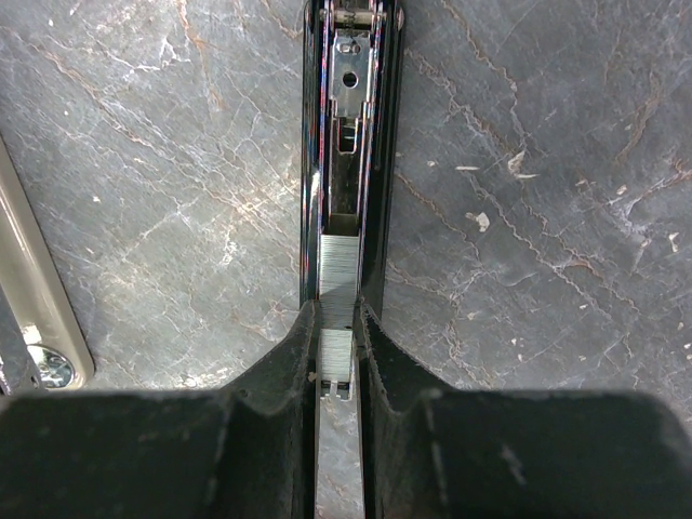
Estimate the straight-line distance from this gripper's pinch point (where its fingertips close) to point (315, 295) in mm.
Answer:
10

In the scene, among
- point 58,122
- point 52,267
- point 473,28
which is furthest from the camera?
point 52,267

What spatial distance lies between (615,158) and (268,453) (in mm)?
159

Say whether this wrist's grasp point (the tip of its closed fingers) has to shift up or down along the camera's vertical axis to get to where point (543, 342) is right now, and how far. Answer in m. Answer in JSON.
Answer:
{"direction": "down", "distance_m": 0.020}

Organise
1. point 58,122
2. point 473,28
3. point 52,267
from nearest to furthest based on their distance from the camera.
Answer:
point 473,28 < point 58,122 < point 52,267

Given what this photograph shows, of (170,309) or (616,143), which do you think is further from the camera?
(170,309)

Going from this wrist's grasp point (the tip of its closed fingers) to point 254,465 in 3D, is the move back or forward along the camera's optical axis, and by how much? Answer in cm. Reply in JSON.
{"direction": "back", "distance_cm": 10.3}

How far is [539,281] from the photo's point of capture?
17.8 cm

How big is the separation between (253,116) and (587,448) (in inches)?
5.74

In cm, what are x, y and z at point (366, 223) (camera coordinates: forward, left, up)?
(14.3, -0.7, 1.2)

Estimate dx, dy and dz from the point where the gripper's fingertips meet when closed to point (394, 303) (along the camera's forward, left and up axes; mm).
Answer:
(39, -24, -1)

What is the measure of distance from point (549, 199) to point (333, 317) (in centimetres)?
9.3

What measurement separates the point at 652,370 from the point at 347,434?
15.5 cm

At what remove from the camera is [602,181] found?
0.155 meters

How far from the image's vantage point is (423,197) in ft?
0.534

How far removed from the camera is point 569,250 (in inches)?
6.70

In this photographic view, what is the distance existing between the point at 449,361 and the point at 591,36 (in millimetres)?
142

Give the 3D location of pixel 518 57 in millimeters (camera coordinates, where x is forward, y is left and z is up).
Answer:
(137, -57, 66)

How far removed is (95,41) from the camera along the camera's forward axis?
0.142m

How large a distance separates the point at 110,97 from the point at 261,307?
0.102 meters

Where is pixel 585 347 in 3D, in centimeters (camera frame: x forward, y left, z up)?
(19.4, -11.2, -4.1)

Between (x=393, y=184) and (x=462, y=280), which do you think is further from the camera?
(x=462, y=280)

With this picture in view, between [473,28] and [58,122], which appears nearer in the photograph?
[473,28]

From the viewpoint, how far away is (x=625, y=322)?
7.32 inches

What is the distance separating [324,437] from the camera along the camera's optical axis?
0.235m

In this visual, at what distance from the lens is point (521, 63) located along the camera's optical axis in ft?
0.452

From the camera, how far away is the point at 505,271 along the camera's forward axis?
0.177 m
